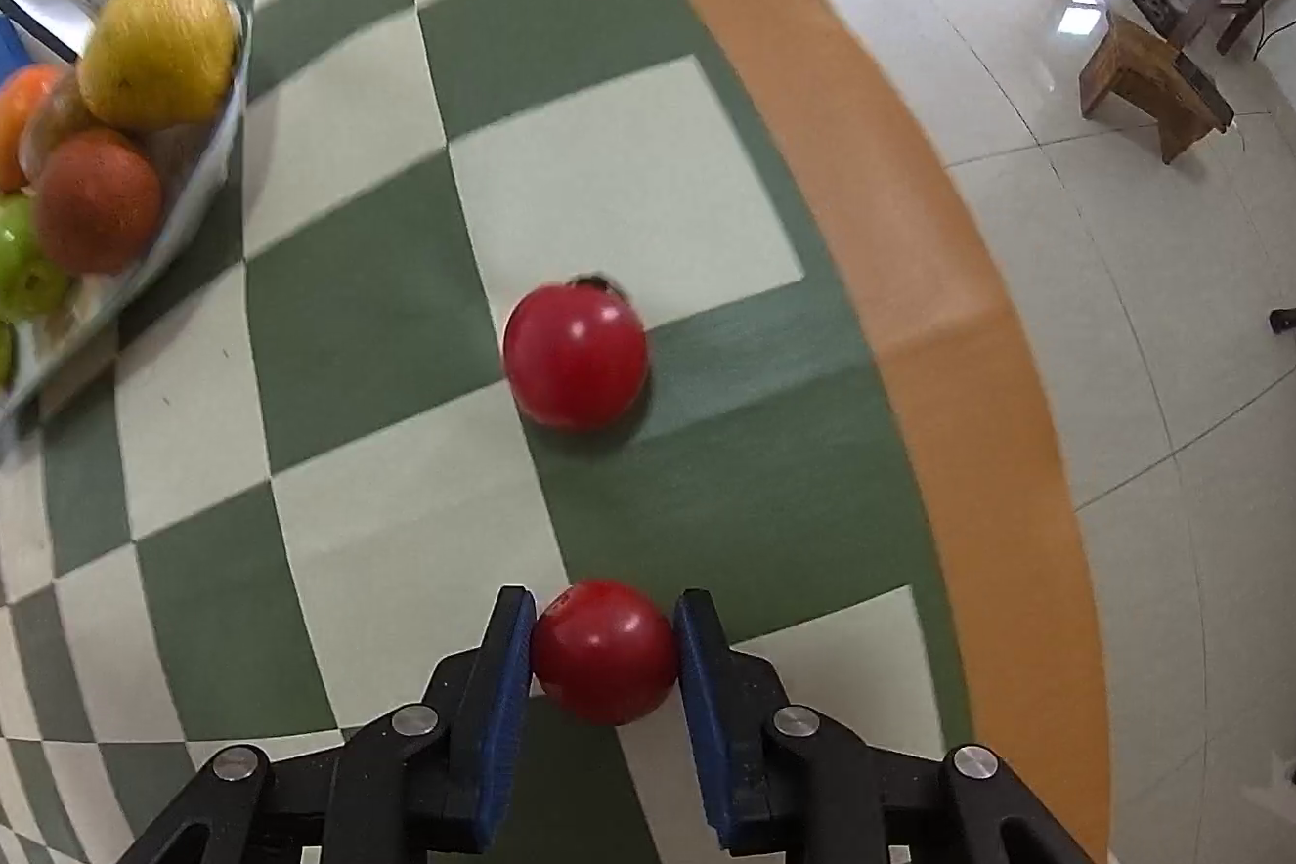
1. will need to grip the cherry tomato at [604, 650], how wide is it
Maybe 0.029 meters.
